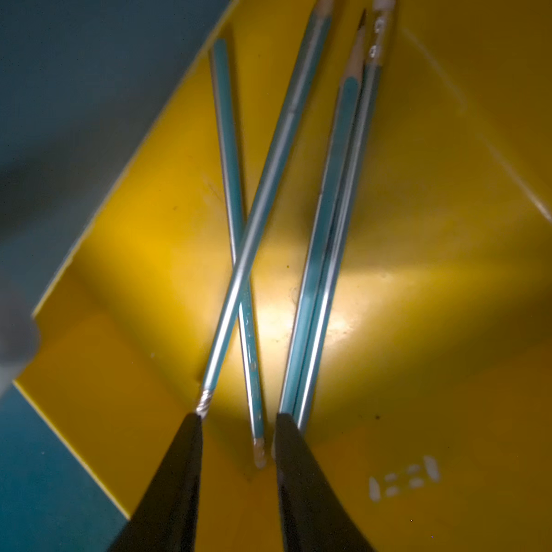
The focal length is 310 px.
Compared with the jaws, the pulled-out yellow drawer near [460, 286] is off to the right.
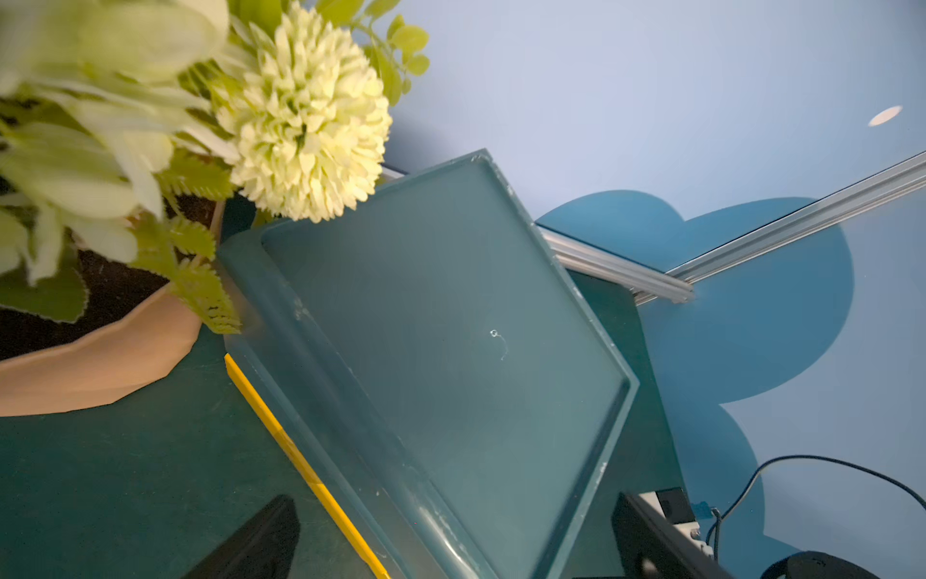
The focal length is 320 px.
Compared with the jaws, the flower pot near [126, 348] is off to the left.
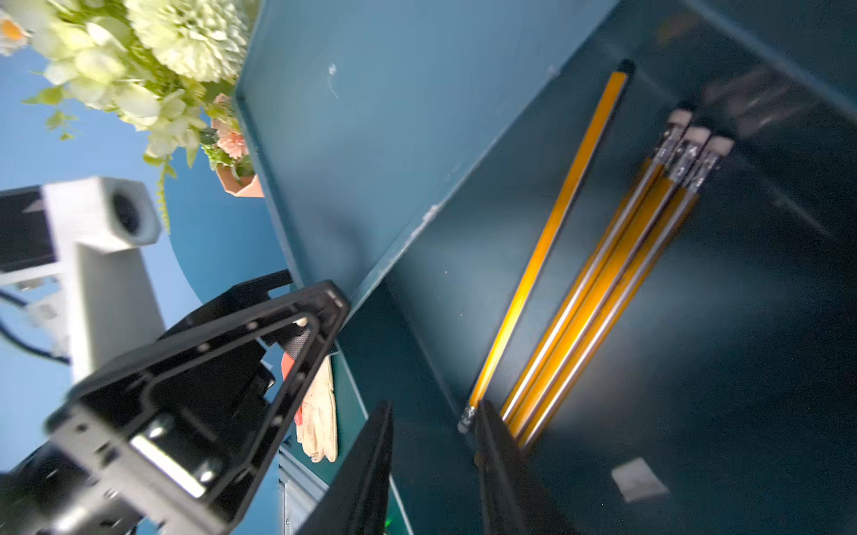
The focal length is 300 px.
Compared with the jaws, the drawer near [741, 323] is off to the right.
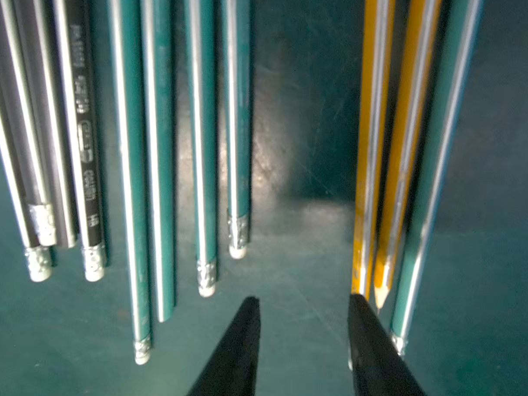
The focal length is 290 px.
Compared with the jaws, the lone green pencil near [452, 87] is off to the right.
